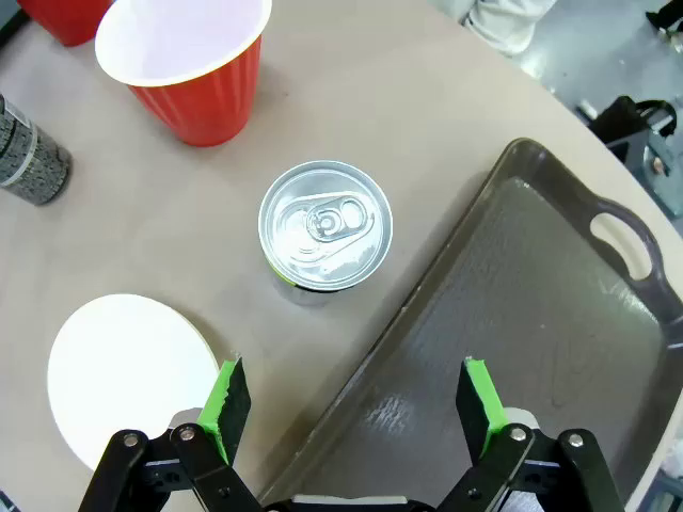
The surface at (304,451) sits 21 cm from the camera.
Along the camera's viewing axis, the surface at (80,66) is 25 cm out.
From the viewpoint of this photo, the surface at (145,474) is 8 cm away.
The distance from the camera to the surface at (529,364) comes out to 26 cm.
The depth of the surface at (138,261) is 24 cm.
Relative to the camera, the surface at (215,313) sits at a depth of 24 cm.
